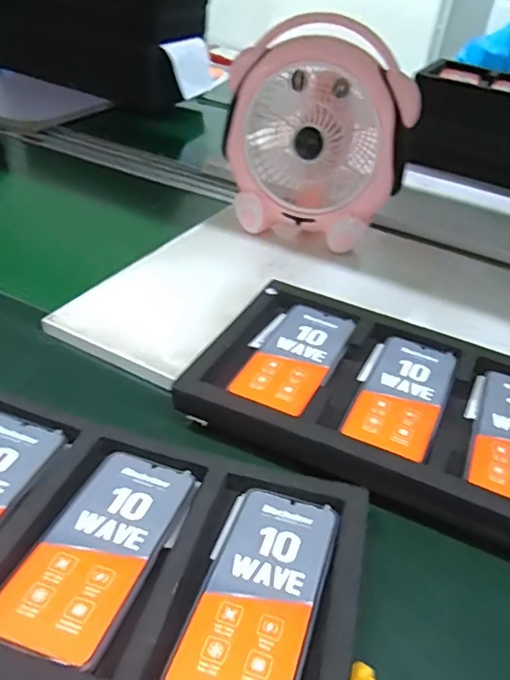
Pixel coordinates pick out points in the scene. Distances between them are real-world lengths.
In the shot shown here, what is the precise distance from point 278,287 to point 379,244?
1.287ft

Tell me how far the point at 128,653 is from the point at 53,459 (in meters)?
0.181

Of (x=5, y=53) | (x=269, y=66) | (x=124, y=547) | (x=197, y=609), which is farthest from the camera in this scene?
(x=5, y=53)

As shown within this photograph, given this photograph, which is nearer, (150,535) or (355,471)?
(150,535)

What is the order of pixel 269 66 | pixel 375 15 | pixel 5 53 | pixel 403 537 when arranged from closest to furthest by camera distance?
pixel 403 537
pixel 269 66
pixel 5 53
pixel 375 15

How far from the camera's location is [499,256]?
90.1cm

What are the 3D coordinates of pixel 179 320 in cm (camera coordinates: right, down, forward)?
(-8.5, -2.1, 62.7)

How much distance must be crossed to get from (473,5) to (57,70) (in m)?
1.521

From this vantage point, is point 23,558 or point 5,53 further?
point 5,53

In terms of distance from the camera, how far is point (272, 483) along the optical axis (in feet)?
1.486

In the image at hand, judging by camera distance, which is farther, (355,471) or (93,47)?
(93,47)

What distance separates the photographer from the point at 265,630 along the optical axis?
344 mm

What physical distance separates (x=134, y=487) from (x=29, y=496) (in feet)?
0.251

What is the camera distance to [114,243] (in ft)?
4.103

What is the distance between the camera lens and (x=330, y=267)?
780 mm

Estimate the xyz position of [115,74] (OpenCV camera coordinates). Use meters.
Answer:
(-0.394, -0.752, 1.619)

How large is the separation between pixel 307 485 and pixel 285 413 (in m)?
0.072

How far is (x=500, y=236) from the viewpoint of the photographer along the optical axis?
35.97 inches

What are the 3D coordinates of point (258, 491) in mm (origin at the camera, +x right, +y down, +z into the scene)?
(3, 126, 445)

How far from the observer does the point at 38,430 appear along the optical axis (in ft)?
1.556

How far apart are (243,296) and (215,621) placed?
1.344 feet

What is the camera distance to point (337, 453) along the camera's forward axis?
1.497 ft

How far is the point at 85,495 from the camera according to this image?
1.388 ft
